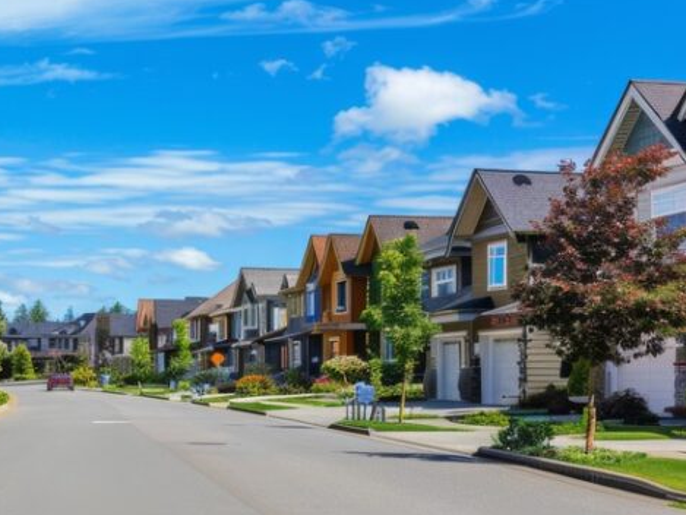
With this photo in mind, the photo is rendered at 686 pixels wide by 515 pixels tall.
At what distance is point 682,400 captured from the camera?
34.7 meters

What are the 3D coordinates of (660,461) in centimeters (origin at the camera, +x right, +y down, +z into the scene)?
(486, 315, 2210)

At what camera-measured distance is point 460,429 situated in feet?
112

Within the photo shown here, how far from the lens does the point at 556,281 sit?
74.7 ft

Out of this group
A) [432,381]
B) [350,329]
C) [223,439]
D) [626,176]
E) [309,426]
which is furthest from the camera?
[350,329]

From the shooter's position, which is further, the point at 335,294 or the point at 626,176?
the point at 335,294

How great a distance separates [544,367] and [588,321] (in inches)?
866

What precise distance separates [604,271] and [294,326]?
57227mm

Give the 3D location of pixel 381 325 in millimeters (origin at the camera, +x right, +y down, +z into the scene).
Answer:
(953, 1742, 35873)

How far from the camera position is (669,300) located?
890 inches

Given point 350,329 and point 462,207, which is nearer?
point 462,207

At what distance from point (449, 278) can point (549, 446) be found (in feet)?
101

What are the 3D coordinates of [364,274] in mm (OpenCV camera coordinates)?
(982, 779, 64778)

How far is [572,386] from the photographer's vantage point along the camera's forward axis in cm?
4143

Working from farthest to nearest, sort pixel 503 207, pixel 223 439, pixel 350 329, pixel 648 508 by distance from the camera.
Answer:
pixel 350 329 > pixel 503 207 > pixel 223 439 > pixel 648 508

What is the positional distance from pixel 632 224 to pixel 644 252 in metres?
0.53

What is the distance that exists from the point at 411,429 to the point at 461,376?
55.1ft

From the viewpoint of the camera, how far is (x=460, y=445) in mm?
28089

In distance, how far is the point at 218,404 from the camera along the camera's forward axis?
60506 mm

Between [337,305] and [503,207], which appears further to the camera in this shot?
[337,305]

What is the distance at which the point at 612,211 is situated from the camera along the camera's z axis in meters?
23.1

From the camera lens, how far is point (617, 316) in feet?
74.5

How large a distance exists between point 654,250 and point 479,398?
26801mm
